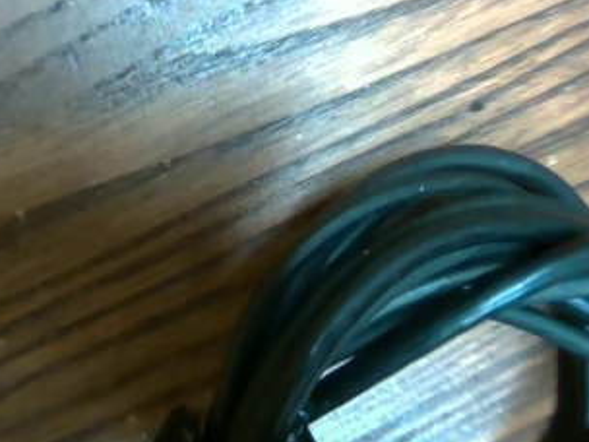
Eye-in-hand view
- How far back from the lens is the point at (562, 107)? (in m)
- 0.114 m
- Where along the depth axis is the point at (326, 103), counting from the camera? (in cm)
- 10.4 cm
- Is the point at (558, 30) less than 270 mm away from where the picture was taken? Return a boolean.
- true
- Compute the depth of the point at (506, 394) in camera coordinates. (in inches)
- 4.6 in
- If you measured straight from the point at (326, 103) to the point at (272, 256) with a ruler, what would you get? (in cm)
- 2.7 cm
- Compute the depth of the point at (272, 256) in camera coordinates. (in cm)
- 10.5 cm
